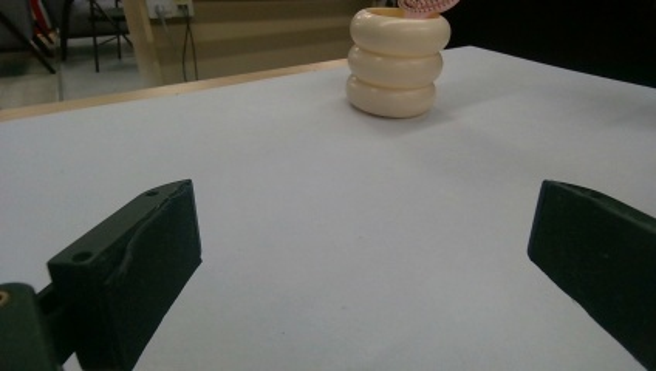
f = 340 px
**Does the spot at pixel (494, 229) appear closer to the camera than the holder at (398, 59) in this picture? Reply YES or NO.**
YES

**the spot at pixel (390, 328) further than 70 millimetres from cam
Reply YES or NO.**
YES

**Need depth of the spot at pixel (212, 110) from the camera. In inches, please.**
Approx. 14.4 inches

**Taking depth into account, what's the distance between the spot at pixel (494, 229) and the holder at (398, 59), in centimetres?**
Approx. 19.2 centimetres

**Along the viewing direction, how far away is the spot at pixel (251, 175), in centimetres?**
Approx. 26.1 centimetres

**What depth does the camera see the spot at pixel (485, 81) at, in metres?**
Approx. 0.495 metres

